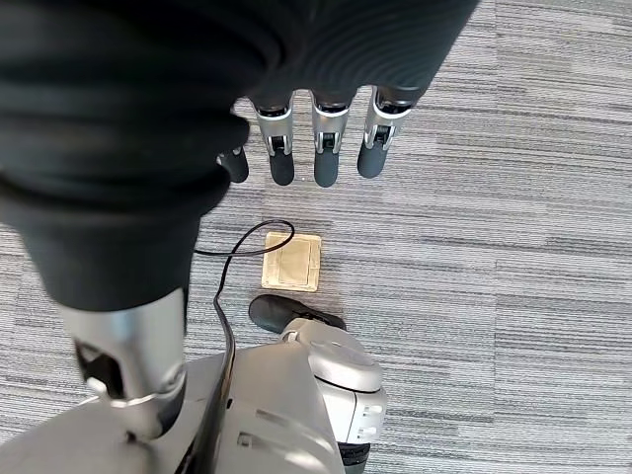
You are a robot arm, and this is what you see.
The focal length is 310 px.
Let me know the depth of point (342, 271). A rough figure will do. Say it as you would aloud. Sixty centimetres.
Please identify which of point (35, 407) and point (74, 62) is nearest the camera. Point (74, 62).
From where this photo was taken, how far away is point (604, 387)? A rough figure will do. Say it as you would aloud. Fifty-nine centimetres.
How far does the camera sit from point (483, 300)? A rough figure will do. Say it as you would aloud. Sixty centimetres.
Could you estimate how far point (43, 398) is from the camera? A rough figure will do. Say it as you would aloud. Fifty-nine centimetres.
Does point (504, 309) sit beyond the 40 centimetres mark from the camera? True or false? True.
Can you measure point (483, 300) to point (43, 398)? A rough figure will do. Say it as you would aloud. Eighty-six centimetres.
